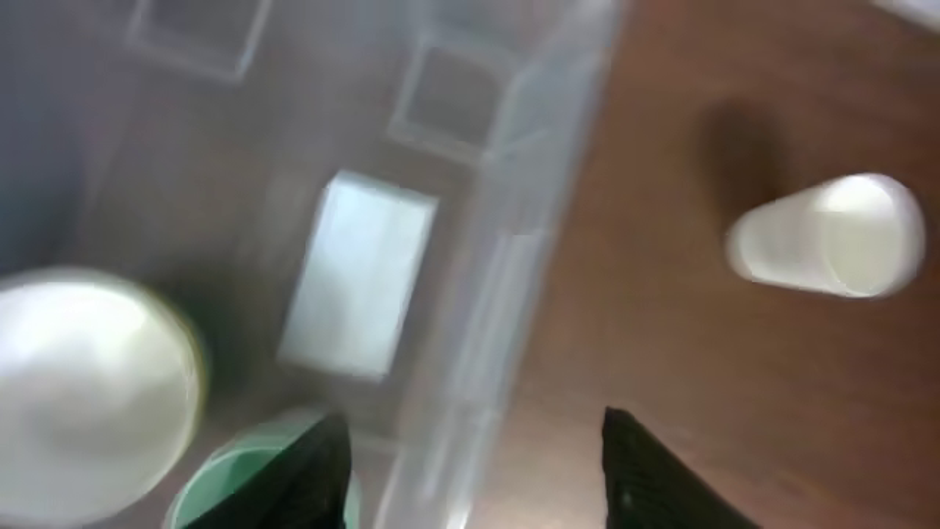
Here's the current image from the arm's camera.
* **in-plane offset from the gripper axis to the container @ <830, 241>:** 23.2cm right / 4.2cm down
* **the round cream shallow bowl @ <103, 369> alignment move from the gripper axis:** 20.7cm left / 9.6cm down
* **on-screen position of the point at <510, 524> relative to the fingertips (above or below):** below
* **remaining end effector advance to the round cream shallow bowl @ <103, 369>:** 14.6cm
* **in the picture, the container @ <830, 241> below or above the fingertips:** above
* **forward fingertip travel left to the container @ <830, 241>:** 21.0cm
